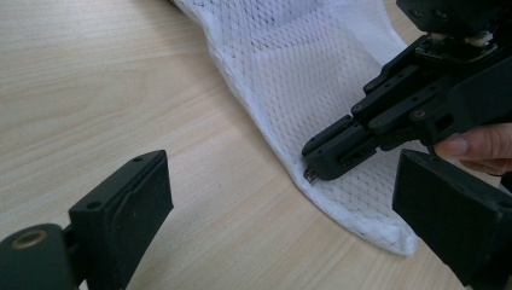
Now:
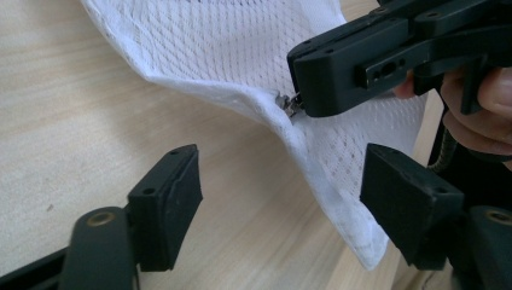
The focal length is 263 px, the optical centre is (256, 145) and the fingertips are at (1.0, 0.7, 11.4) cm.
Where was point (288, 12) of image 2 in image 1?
[344, 41]
